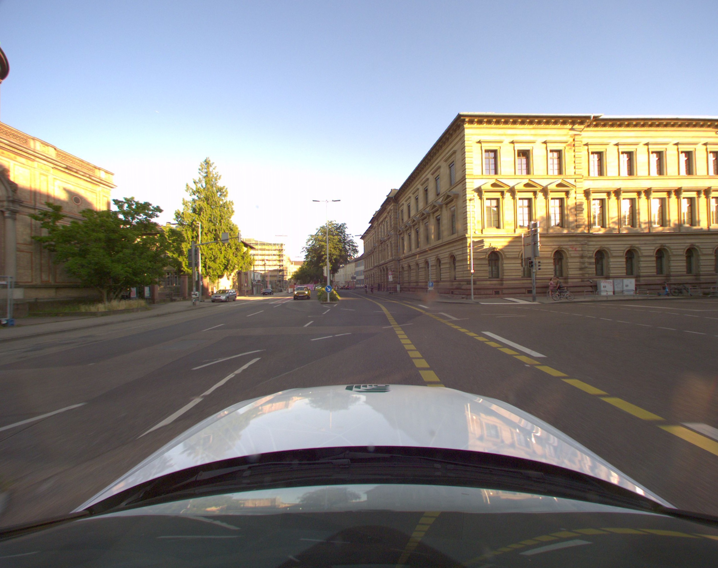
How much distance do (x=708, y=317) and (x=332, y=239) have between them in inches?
1139

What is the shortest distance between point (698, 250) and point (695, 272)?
6.82 ft

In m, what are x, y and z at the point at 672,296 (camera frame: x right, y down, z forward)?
(25.38, 1.11, 22.13)

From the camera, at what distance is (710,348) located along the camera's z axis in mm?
6211

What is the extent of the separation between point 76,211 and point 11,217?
421cm

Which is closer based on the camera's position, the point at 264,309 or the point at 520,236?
the point at 264,309

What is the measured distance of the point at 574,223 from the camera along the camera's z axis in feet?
82.1

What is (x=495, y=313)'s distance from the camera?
44.6 ft

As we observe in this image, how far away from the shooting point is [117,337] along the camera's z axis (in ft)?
30.5

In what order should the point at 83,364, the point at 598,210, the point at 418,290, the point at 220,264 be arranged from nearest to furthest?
the point at 83,364, the point at 598,210, the point at 418,290, the point at 220,264

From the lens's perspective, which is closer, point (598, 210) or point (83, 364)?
point (83, 364)

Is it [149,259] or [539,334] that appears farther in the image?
[149,259]

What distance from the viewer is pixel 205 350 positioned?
6.68m

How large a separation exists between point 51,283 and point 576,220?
40.8 metres

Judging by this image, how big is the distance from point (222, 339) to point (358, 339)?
4.16 m

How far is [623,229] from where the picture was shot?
83.5ft

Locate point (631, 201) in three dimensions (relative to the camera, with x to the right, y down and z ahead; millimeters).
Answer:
(26157, -7833, 26279)

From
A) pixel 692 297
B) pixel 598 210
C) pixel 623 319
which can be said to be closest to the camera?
pixel 623 319

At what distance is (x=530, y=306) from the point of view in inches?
689

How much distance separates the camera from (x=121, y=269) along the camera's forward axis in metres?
16.6

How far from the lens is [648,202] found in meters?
25.8

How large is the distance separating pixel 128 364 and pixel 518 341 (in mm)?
9079

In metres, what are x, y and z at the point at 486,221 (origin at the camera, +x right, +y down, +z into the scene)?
(11.15, -5.51, 24.46)
